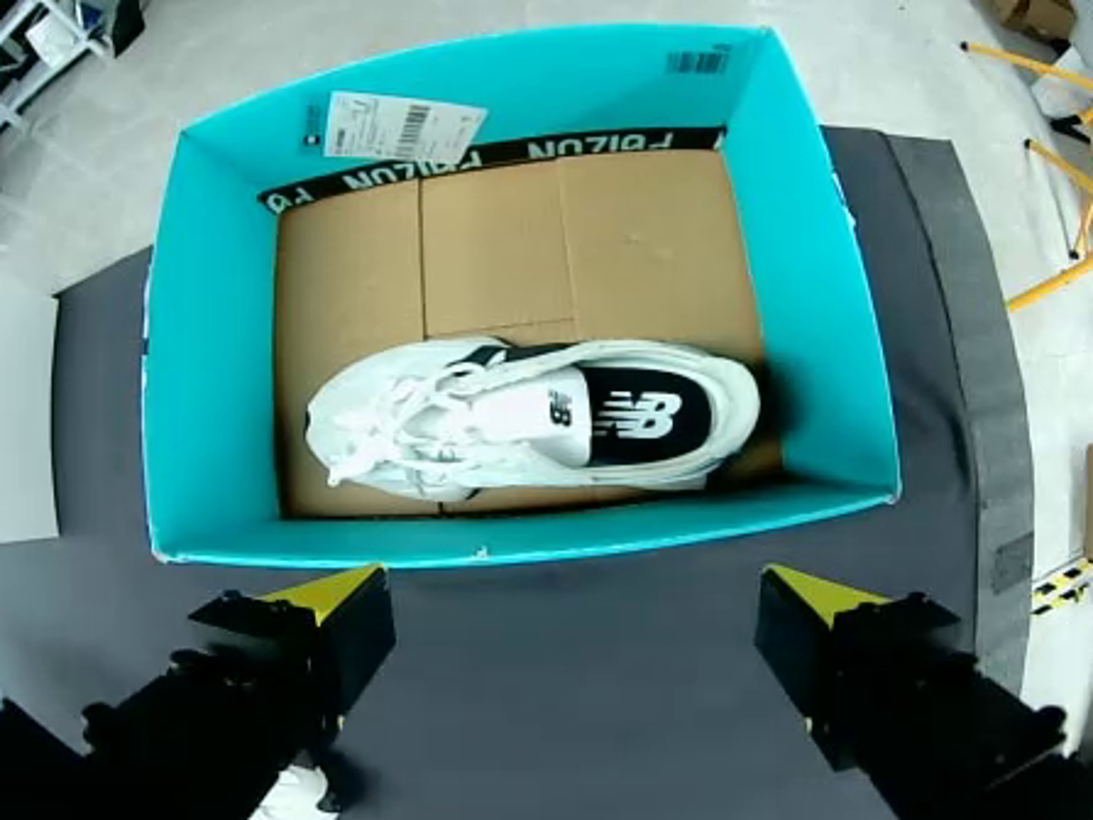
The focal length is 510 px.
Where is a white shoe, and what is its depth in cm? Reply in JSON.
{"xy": [438, 419], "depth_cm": 28.8}
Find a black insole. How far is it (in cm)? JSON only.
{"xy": [651, 414], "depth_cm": 31.9}
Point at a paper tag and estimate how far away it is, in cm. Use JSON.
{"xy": [370, 126], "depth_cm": 30.5}
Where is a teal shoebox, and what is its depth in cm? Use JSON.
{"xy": [585, 89], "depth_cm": 30.5}
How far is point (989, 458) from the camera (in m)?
0.360
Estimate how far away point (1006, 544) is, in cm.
34.9
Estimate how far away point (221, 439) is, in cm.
29.2
